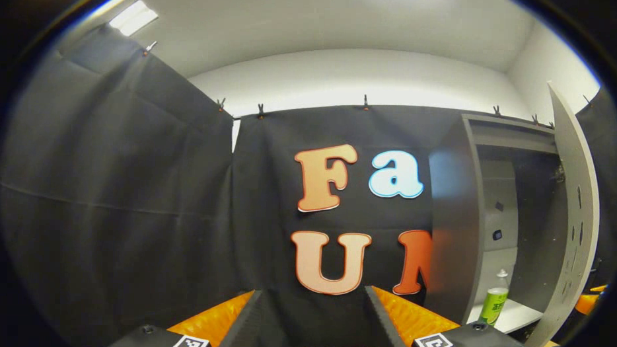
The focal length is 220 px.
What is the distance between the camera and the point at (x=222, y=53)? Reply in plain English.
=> From the lens, the point at (x=222, y=53) is about 1.991 meters away.
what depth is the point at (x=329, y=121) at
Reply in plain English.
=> Looking through the camera, the point at (x=329, y=121) is about 1.080 meters away.
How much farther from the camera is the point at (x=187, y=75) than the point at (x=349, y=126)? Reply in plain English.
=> Along the optical axis, the point at (x=187, y=75) is offset behind the point at (x=349, y=126) by 1.229 meters.
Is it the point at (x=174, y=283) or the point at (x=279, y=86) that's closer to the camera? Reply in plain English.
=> Of the point at (x=174, y=283) and the point at (x=279, y=86), the one in front from the camera's view is the point at (x=174, y=283).
